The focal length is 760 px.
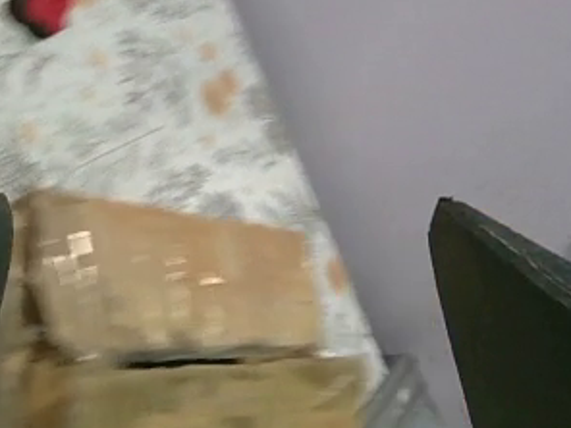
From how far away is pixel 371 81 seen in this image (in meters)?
0.831

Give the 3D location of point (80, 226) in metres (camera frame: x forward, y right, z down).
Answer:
(0.230, -0.063, 0.004)

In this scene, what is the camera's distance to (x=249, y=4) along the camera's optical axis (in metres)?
0.864

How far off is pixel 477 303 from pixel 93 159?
0.469 meters

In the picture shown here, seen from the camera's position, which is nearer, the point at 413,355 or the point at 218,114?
the point at 218,114

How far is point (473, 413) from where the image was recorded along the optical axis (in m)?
0.133

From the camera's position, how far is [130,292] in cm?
23.8

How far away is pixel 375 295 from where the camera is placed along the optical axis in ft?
2.973

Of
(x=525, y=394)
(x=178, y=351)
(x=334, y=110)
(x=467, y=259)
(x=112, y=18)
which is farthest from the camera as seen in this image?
(x=334, y=110)

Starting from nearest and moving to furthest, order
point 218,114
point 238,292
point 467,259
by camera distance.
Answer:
1. point 467,259
2. point 238,292
3. point 218,114

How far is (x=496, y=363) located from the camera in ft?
0.395

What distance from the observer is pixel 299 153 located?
88.9cm

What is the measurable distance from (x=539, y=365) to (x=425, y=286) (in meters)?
0.784

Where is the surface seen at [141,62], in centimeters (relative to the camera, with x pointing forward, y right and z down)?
(64.2, -12.5, -13.1)

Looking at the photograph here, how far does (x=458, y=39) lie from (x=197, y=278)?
0.587 m

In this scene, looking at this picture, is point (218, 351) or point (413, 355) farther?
point (413, 355)

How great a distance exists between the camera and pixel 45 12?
533 millimetres

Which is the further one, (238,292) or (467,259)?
(238,292)

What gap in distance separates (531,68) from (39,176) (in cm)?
49.6

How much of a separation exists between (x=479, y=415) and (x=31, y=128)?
44.8 cm

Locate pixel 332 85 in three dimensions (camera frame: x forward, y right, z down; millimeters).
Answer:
(851, 53, -145)

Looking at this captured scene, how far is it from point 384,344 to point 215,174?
0.348 m

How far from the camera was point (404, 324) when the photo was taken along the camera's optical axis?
0.902 meters
